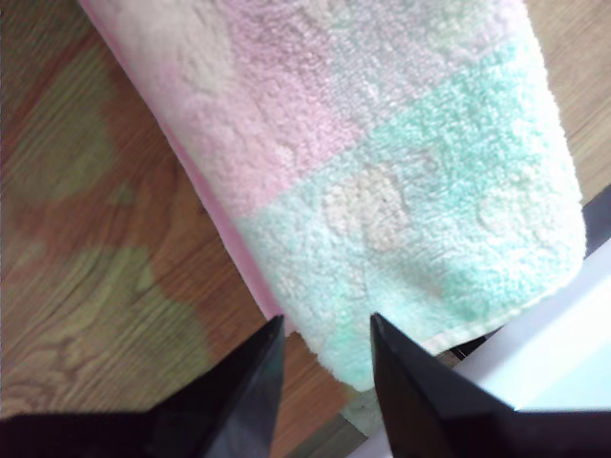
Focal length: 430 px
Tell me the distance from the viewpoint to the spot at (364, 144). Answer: 15.6 cm
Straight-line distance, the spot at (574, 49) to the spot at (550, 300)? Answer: 10.7 cm
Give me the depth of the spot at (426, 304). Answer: 18.0 cm
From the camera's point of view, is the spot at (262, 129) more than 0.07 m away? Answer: yes
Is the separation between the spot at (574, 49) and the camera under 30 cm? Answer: yes
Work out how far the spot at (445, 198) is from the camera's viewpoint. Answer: 16.2 cm
